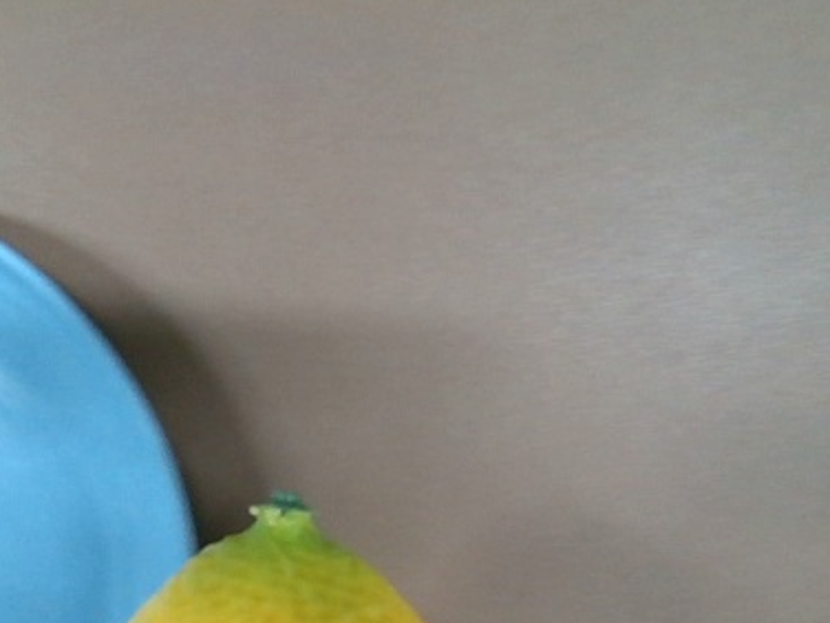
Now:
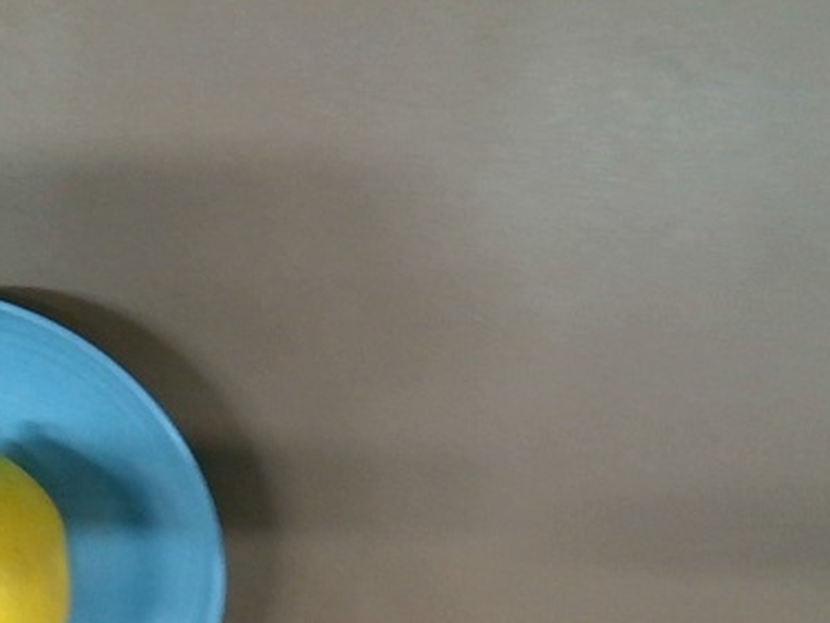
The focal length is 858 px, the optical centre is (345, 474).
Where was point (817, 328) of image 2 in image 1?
out of view
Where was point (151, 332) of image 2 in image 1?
[121, 278]
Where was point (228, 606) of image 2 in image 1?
out of view
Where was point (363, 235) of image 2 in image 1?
[430, 156]
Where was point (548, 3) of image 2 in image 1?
out of view
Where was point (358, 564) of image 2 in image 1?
out of view
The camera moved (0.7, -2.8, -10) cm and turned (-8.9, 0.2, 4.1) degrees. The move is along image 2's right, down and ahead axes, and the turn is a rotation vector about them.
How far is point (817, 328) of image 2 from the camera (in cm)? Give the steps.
Match in image 1: out of view, so can't triangulate
Depth by eye ≈ 29.5 cm
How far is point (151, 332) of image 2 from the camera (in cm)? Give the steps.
Match in image 1: (121, 278)
Lens distortion: small
Without the rotation = (121, 278) rotated by (8.9, -0.2, -4.1) degrees = (88, 149)
Disparity in y = 149 − 332 = -183 px
Pixels from centre = 149 − 474 = -325 px
Depth = (focal length × move down − pixels from centre × move ahead) ÷ disparity = (858 × (-2.8) − (-325) × (-10)) ÷ (-183) = (-2402.4 − 3250) ÷ (-183) = -5652.4 ÷ (-183) = 30.9 cm
